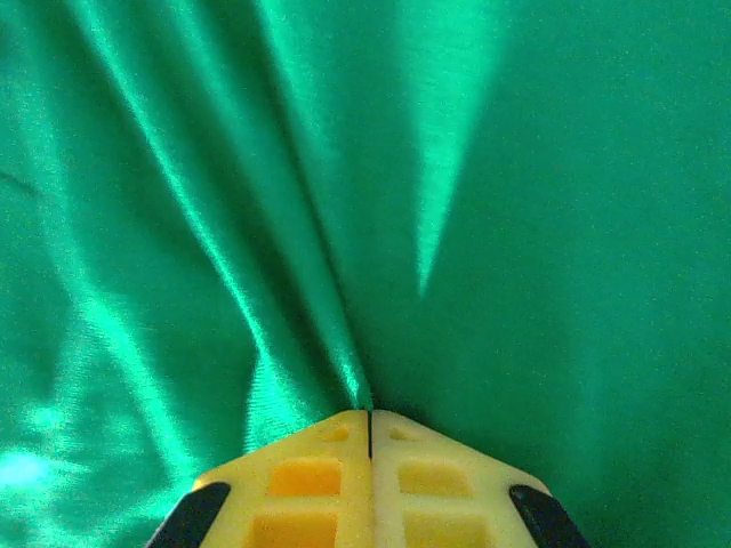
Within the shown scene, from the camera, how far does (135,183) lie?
4.08 inches

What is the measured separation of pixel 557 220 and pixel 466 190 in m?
0.018

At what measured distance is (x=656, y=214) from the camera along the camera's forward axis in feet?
0.257

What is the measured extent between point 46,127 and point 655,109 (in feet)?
0.415

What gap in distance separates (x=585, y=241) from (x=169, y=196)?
8.9 centimetres

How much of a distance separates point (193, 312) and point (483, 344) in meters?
0.065

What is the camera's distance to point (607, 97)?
0.077 m

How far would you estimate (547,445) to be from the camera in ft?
0.292

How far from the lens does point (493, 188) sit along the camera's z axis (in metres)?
0.084

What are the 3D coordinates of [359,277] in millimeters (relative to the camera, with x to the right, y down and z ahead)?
(-1, 1, 93)

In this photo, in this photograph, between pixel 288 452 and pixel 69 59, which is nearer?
pixel 288 452

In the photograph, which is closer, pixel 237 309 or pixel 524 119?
pixel 524 119

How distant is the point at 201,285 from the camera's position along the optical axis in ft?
0.338

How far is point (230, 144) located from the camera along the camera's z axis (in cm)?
9.5

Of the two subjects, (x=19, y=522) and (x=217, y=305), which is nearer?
(x=217, y=305)

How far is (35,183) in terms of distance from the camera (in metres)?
0.107

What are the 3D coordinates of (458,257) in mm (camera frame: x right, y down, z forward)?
(19, -3, 88)

